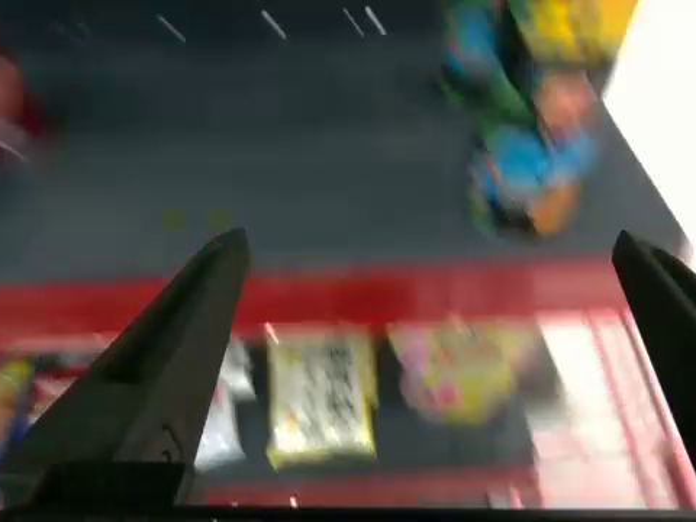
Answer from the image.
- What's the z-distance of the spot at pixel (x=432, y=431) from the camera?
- around 700 millimeters
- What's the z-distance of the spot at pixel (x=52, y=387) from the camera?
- around 706 millimeters
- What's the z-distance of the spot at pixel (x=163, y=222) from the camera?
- around 317 millimeters
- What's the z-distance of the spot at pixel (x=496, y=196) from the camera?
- around 268 millimeters
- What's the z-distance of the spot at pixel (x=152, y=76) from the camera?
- around 444 millimeters
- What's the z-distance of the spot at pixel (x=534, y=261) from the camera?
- around 278 millimeters
